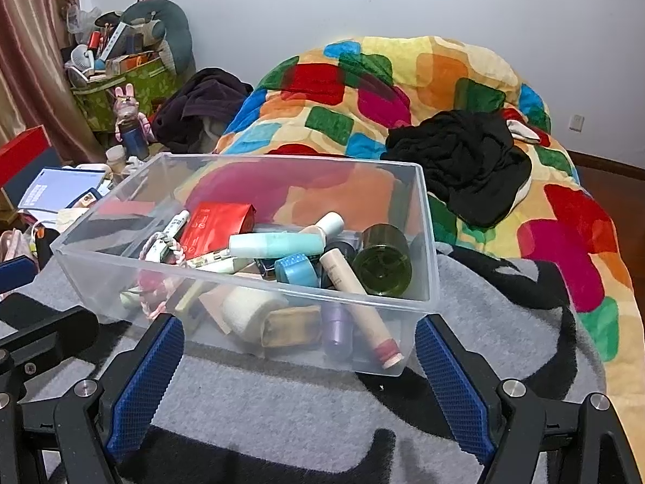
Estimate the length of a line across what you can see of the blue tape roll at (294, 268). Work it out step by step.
True size: about 2.8 cm
Opposite edges: (274, 270), (314, 270)
Size in pixels = 314 - 274 = 40 px
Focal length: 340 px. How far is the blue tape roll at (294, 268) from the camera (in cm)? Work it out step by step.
Distance = focal length * true size / size in pixels = 340 * 2.8 / 40 = 23.8 cm
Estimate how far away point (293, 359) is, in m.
0.200
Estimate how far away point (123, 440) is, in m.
0.057
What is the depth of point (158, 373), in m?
0.085
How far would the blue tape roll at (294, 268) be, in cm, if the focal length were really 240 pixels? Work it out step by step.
Distance = focal length * true size / size in pixels = 240 * 2.8 / 40 = 16.8 cm
